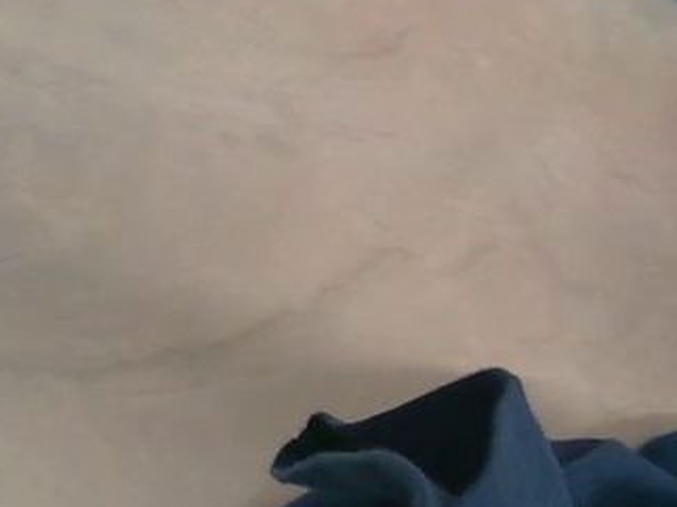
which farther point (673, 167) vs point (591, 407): point (673, 167)
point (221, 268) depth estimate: 37.9cm
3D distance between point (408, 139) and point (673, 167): 20.5cm
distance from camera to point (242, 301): 37.5cm
